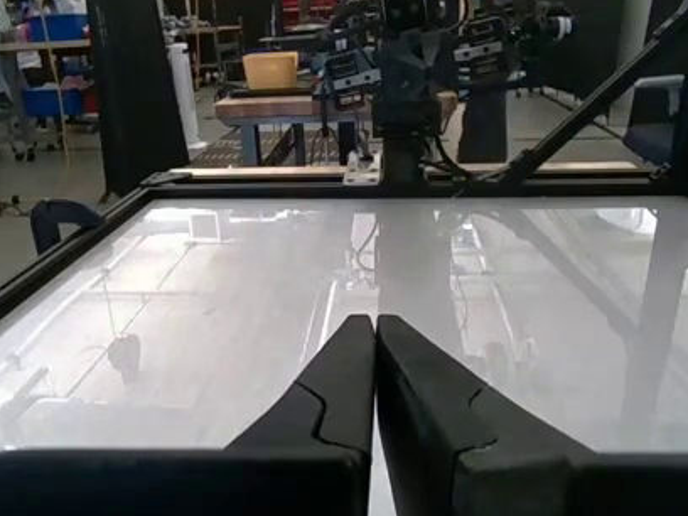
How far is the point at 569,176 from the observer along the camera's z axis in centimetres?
74.9

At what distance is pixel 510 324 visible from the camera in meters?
0.44

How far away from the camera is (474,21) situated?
0.53 metres

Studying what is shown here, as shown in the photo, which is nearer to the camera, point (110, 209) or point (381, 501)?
point (381, 501)

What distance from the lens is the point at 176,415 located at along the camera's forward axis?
350 mm

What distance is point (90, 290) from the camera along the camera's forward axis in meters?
0.52

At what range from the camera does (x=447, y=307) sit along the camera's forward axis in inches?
18.24

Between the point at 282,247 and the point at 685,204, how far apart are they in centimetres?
48.9

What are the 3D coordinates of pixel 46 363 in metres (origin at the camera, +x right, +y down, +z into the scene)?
(-0.227, 0.080, 0.409)

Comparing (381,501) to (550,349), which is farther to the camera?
(550,349)

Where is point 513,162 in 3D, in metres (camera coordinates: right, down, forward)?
(0.223, -0.126, 0.724)

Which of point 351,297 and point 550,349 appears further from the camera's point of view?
point 351,297

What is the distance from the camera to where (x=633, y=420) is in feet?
1.09

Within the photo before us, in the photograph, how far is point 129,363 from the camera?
40.5 cm

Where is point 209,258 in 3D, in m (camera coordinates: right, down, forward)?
(-0.142, 0.001, 0.575)

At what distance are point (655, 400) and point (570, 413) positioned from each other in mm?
56

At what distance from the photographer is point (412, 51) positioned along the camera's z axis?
0.55 meters

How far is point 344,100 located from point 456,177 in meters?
0.25

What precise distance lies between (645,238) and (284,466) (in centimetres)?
63.5

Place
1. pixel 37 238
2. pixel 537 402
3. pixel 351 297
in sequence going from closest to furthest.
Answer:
pixel 537 402 → pixel 351 297 → pixel 37 238

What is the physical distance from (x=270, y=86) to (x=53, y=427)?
177.7 cm

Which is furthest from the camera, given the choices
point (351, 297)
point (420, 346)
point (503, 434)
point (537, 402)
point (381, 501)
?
point (351, 297)

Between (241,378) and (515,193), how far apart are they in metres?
0.49
